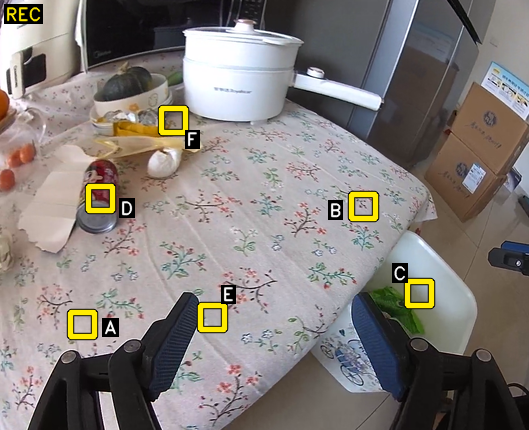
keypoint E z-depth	217 millimetres.
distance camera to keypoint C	404 millimetres.
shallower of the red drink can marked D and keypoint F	The red drink can marked D.
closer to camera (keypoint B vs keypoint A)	Keypoint A.
